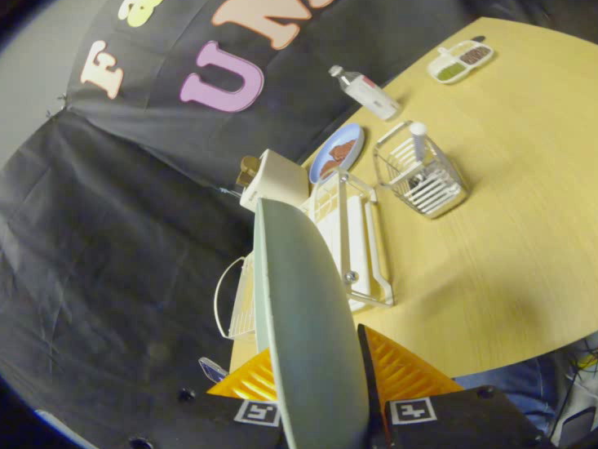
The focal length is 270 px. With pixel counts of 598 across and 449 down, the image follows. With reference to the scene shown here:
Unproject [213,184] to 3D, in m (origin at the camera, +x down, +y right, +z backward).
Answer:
(-0.210, -0.406, -1.200)

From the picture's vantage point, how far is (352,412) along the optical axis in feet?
0.201

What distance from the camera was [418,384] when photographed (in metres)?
0.075

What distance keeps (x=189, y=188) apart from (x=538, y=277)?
121.6cm

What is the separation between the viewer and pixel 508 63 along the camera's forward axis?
27.9 cm

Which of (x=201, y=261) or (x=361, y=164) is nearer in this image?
(x=361, y=164)

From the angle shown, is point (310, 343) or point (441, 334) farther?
point (441, 334)

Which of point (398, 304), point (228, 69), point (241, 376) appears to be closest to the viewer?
point (241, 376)

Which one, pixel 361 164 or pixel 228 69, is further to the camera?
pixel 228 69

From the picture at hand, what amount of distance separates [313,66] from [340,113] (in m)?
0.229

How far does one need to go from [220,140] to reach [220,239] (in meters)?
0.474

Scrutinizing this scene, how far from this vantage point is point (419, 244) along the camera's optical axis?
348 mm

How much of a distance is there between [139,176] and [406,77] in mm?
1094

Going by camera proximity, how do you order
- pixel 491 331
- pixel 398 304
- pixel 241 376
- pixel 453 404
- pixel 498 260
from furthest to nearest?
pixel 398 304
pixel 498 260
pixel 491 331
pixel 241 376
pixel 453 404

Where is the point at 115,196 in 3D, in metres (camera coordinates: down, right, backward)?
(-0.133, -0.781, -0.925)

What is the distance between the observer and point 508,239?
23.1 centimetres

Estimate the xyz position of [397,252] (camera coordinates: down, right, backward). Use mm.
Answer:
(49, 146, -377)

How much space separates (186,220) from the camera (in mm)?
1065

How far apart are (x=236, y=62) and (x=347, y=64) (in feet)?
1.226

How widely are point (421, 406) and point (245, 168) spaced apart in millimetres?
765

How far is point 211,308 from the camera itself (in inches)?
38.60

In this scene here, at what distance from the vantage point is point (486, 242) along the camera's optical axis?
0.841ft

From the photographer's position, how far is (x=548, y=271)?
6.88 inches
